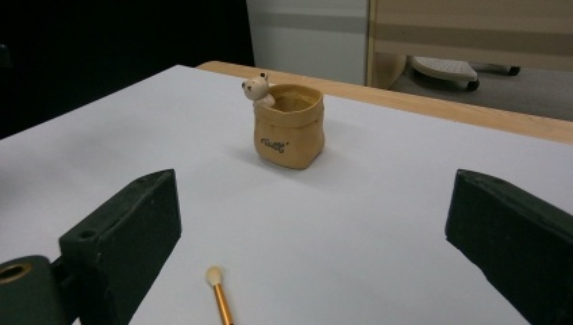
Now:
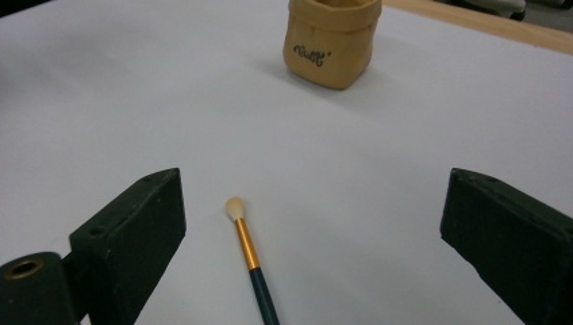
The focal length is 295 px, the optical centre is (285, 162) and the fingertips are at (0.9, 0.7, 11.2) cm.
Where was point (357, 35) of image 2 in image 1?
[307, 129]
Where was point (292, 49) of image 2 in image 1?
[260, 141]
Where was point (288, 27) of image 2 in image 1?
[255, 126]
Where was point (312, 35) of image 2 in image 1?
[273, 131]
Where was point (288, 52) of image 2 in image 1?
[257, 143]
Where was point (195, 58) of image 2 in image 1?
[182, 151]
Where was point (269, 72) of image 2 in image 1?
[243, 158]
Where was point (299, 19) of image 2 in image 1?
[262, 120]
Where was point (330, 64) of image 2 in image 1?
[289, 151]
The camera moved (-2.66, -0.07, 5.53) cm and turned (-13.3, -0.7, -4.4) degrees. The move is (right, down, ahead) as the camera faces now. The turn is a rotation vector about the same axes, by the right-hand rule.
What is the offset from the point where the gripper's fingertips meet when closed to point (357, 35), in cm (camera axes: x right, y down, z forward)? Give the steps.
In image 1: (307, 129)
Lens distortion: small
Without the rotation = (307, 129) rotated by (13.3, 0.7, 4.4) degrees = (317, 59)
Shift in x = 317 - 357 = -40 px
Pixels from centre = 317 - 285 = 32 px
Depth = (focal length * move right - pixels from centre * move ahead) / shift = (295 * (-2.66) - 32 * 5.53) / (-40) = (-784.7 - 176.96) / (-40) = -961.66 / (-40) = 24.0 cm
Right of the camera = (x - centre x) * depth / focal length = (357 - 285) * 24.0 / 295 = 5.9 cm
Down from the camera = (y - centre y) * depth / focal length = (35 - 162) * 24.0 / 295 = -10.3 cm
Offset = (right, down, depth) - fingertips = (5.9, -10.3, 24.0) - (0.9, 0.7, 11.2) = (5.0, -11.0, 12.8) cm
Between the fingers? no
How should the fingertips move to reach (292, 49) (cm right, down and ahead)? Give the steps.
In image 1: (260, 141)
Lens distortion: small
Without the rotation = (260, 141) rotated by (13.3, 0.7, 4.4) degrees = (267, 68)
Shift in x = 267 - 292 = -25 px
Pixels from centre = 267 - 285 = -18 px
Depth = (focal length * move right - pixels from centre * move ahead) / shift = (295 * (-2.66) - (-18) * 5.53) / (-25) = (-784.7 - (-99.54)) / (-25) = -685.16 / (-25) = 27.4 cm
Right of the camera = (x - centre x) * depth / focal length = (292 - 285) * 27.4 / 295 = 0.7 cm
Down from the camera = (y - centre y) * depth / focal length = (49 - 162) * 27.4 / 295 = -10.5 cm
Offset = (right, down, depth) - fingertips = (0.7, -10.5, 27.4) - (0.9, 0.7, 11.2) = (-0.2, -11.2, 16.2) cm
Between the fingers? no
